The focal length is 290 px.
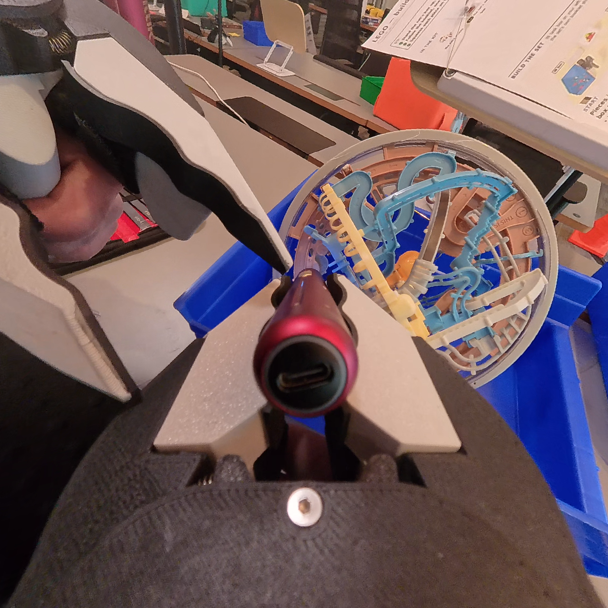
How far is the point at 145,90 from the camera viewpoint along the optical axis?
104 mm

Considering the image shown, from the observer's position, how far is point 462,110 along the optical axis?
0.350m

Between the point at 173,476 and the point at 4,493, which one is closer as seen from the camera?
the point at 173,476

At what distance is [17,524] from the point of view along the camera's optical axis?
15.3 cm

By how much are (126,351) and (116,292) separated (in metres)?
0.069

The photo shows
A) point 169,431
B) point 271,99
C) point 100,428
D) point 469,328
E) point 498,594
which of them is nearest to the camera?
point 498,594

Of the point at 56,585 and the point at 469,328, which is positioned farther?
the point at 469,328

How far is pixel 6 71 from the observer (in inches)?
3.84

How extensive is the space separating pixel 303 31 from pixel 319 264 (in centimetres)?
215.5

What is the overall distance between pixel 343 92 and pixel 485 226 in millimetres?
2156

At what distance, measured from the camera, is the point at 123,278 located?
29.4 cm

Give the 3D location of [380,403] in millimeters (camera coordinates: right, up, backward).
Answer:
(19, -25, -72)

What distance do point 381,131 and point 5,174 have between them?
184.5cm

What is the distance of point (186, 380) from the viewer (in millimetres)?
78

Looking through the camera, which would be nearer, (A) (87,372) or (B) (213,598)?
(B) (213,598)

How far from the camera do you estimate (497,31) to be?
32.1cm

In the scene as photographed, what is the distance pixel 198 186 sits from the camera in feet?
0.354

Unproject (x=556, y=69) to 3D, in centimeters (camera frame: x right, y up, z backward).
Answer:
(25.5, 23.6, -29.2)

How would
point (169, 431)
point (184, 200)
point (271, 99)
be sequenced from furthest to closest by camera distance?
point (271, 99) → point (184, 200) → point (169, 431)

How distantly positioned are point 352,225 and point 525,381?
0.838ft

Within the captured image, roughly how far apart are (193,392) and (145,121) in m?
0.093

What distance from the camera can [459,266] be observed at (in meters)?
0.181

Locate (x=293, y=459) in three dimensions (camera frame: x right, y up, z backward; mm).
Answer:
(-8, -116, -215)
